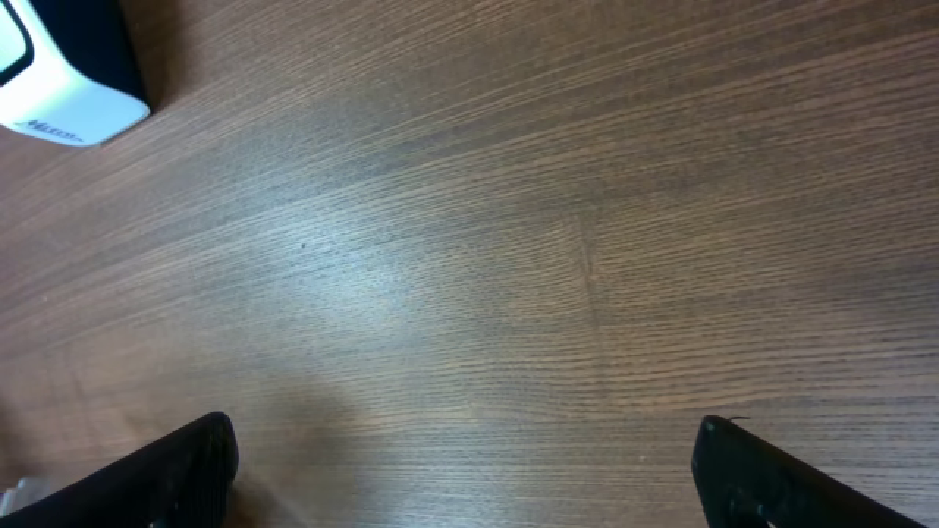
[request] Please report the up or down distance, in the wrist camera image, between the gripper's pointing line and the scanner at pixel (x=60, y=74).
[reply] Up by 2.2 inches
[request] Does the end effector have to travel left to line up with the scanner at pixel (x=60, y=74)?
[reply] Yes
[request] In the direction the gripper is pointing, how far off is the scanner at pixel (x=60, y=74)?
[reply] 9.0 inches
